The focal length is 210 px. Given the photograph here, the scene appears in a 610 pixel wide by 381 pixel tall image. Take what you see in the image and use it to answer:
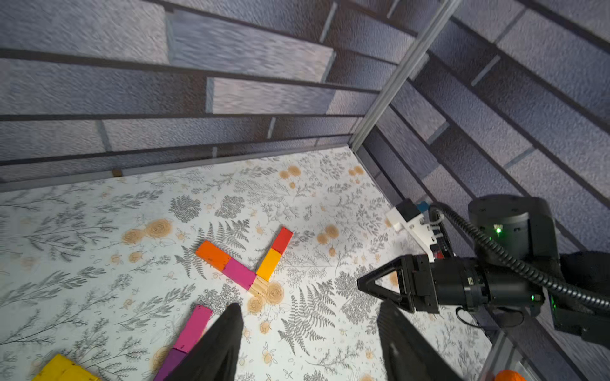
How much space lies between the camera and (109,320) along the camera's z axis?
1.039ft

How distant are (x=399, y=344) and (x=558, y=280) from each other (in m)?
0.252

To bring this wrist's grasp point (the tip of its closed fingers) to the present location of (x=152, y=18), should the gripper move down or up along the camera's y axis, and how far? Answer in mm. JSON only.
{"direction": "up", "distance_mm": 291}

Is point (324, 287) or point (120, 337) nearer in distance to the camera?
point (120, 337)

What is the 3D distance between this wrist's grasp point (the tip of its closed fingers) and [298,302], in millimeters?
382

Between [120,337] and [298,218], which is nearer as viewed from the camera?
[120,337]

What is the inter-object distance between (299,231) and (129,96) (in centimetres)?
41.9

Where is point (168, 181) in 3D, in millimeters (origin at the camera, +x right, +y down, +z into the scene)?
(-309, -17, 474)

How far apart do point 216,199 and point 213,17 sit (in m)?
0.327

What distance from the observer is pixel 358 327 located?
1.508 feet

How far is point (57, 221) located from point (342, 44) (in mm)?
660

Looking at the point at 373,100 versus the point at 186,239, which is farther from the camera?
the point at 373,100

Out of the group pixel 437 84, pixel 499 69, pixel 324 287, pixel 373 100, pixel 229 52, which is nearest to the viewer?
pixel 229 52

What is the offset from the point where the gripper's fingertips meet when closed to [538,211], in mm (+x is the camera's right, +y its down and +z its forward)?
(238, -29, 126)

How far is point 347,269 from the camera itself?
0.530 metres

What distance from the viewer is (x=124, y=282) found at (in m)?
0.348

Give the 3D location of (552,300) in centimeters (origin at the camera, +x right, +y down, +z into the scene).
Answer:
(24.9, 10.6, 21.8)

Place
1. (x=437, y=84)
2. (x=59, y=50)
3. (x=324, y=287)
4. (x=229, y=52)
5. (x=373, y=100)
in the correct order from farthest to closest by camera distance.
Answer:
1. (x=373, y=100)
2. (x=437, y=84)
3. (x=324, y=287)
4. (x=229, y=52)
5. (x=59, y=50)

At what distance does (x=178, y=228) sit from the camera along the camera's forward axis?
42.7cm

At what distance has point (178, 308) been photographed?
14.06 inches

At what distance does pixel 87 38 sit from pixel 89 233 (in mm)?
285

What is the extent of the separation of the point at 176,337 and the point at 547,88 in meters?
0.856

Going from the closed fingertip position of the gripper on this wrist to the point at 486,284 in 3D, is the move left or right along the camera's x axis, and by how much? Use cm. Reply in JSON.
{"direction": "right", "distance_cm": 20.9}

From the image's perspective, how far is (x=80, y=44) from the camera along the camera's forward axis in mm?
303

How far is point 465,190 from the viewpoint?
0.624 meters

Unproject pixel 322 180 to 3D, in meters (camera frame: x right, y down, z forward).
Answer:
(0.047, -0.025, 0.676)

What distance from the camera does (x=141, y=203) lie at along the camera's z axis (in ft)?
1.397
